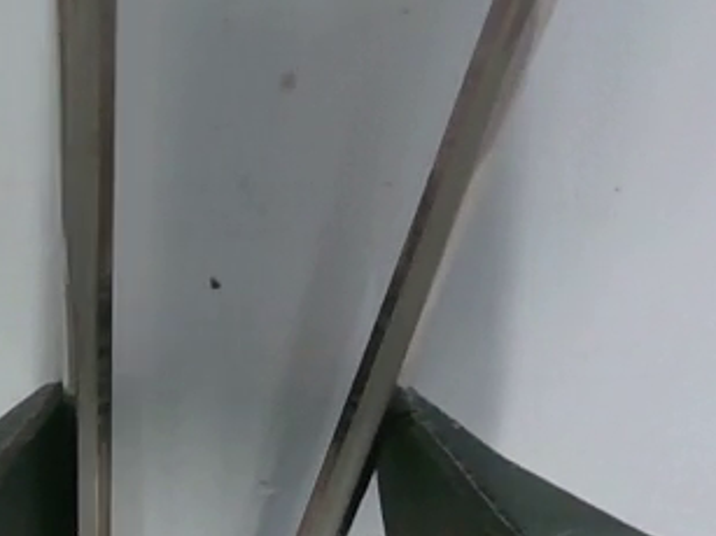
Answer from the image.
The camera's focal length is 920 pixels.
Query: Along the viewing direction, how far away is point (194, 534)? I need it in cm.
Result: 15.5
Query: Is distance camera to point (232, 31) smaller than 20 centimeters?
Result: yes
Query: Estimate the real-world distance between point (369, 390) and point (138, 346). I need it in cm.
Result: 3.8
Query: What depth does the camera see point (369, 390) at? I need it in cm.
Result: 15.1
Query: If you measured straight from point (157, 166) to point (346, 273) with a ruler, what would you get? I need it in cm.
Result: 3.4
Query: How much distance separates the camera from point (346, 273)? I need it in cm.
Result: 14.5
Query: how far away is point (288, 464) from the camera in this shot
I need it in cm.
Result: 15.3
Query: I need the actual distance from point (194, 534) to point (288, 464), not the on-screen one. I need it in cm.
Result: 2.1
